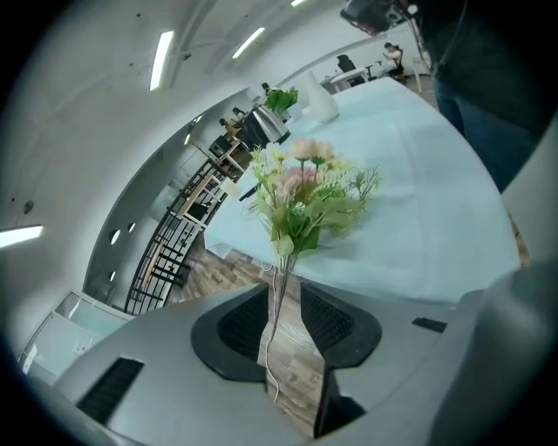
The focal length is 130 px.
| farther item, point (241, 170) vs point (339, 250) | point (241, 170) |
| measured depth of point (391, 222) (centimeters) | 13.0 |
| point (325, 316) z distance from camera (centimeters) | 6.9 |
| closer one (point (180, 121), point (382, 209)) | point (382, 209) |
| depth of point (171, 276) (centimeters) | 240.5 |
